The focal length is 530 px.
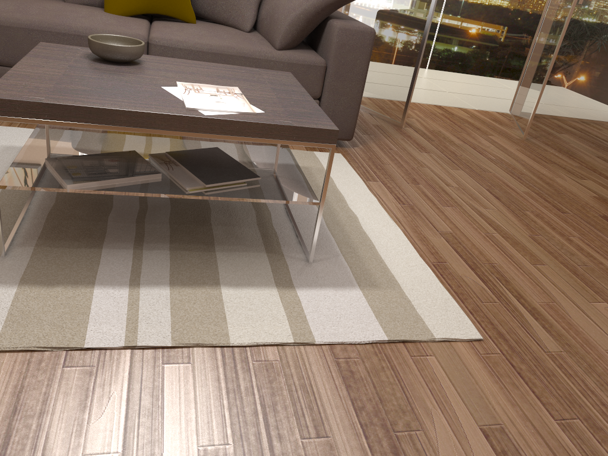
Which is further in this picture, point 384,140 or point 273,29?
point 384,140

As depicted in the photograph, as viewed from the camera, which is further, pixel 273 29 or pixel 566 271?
pixel 273 29

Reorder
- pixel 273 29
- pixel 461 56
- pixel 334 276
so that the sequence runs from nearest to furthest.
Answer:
1. pixel 334 276
2. pixel 273 29
3. pixel 461 56

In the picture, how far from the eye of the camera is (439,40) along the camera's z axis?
829cm

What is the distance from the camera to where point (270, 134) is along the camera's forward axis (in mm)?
1787

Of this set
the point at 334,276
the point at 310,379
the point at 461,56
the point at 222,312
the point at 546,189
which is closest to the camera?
the point at 310,379

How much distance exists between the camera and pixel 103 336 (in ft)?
5.02

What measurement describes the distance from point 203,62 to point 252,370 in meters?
1.51

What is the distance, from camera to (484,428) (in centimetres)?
147

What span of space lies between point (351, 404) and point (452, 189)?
6.34 ft

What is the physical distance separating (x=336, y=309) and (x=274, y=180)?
58 cm

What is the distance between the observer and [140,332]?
1.57m

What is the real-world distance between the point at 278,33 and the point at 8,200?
1.73m

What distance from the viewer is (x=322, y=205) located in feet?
6.46

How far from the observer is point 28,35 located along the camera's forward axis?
270cm

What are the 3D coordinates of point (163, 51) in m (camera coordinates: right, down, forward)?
(-0.77, -0.97, 2.89)

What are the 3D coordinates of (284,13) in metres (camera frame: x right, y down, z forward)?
(-0.11, -1.25, 3.06)

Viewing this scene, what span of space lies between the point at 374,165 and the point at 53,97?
2.02m

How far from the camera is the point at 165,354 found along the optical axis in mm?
1519

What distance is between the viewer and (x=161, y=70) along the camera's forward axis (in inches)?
85.0

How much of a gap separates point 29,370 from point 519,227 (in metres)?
2.35

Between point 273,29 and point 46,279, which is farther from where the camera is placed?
point 273,29

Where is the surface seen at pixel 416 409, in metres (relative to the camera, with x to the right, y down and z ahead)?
(0.32, 0.52, 1.49)
